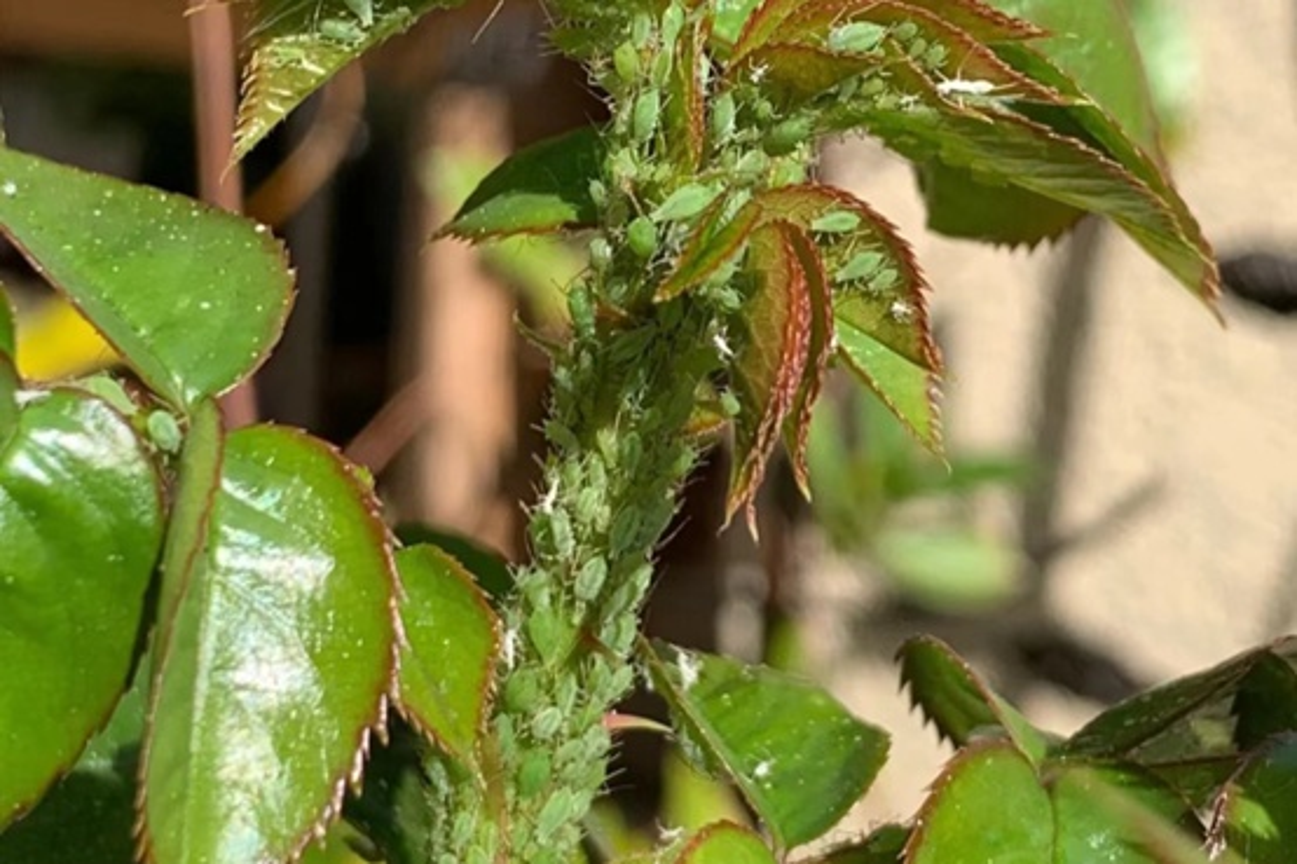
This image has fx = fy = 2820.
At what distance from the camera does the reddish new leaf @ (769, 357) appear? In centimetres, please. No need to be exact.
14cm
